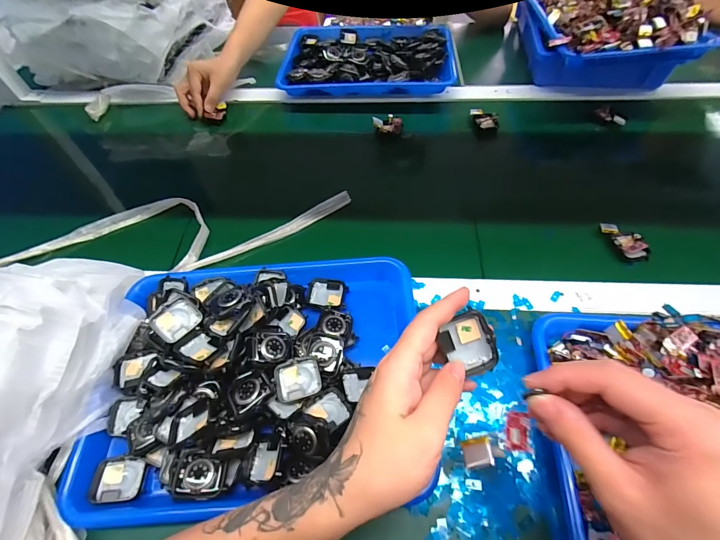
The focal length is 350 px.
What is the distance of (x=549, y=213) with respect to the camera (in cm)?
130.5

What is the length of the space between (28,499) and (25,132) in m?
0.74

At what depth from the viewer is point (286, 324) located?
0.40 m

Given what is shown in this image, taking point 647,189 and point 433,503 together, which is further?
point 647,189

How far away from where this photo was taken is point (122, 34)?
615mm

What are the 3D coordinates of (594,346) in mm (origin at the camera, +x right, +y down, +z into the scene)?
(226, 74, 339)

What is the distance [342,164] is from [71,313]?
1113 mm

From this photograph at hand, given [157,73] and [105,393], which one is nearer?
[105,393]

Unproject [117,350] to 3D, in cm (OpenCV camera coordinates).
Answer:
(-25.0, 8.3, 36.2)

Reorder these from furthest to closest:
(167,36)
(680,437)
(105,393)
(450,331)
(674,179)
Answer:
(674,179), (167,36), (105,393), (450,331), (680,437)

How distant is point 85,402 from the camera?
1.133 feet

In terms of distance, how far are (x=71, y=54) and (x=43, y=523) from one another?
0.77 metres

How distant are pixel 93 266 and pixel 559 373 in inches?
17.70

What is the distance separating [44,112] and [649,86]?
1.18 meters

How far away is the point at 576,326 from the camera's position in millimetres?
376

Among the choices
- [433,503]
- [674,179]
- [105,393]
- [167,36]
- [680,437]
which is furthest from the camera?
[674,179]

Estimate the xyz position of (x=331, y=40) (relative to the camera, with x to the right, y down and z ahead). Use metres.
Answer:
(-0.060, -0.478, 0.730)

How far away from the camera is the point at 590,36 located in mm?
552

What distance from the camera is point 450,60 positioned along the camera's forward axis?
0.65 meters

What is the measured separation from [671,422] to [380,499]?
150 mm

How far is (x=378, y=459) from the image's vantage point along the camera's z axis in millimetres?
198

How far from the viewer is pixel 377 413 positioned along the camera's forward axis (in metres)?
0.21
